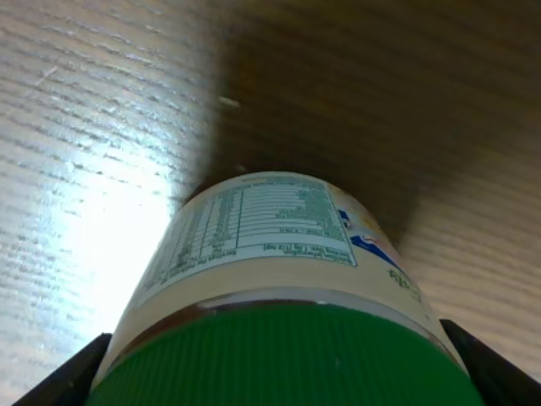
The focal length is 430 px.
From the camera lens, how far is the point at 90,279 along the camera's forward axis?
0.129 meters

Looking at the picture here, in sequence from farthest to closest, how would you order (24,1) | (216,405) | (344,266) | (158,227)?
(158,227)
(24,1)
(344,266)
(216,405)

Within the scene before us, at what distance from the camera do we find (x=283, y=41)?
0.105m

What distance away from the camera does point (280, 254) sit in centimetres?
6.9

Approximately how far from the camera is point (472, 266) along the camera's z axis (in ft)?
0.427

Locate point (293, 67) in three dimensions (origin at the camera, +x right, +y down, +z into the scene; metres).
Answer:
(0.006, -0.034, 0.108)

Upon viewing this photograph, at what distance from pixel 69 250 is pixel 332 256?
0.088 meters

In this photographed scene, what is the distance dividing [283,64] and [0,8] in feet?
0.224

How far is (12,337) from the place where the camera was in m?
0.137

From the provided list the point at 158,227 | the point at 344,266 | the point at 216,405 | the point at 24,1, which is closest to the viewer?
the point at 216,405

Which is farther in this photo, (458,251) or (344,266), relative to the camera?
(458,251)

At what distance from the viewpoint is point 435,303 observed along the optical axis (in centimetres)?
13.5

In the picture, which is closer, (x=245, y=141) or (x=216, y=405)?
(x=216, y=405)

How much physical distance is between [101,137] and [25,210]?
32 millimetres

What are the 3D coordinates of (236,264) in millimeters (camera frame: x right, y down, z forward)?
(-5, 10, 67)

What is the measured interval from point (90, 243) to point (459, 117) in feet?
0.355

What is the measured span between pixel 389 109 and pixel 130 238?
3.16 inches

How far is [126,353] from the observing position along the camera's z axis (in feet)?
0.202

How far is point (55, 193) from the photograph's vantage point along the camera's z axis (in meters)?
0.119

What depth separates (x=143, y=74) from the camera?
0.353ft

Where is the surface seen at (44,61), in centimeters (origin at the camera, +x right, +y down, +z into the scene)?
(-5.6, -3.5, 10.6)

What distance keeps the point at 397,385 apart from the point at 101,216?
96 millimetres

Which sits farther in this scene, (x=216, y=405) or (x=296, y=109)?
(x=296, y=109)
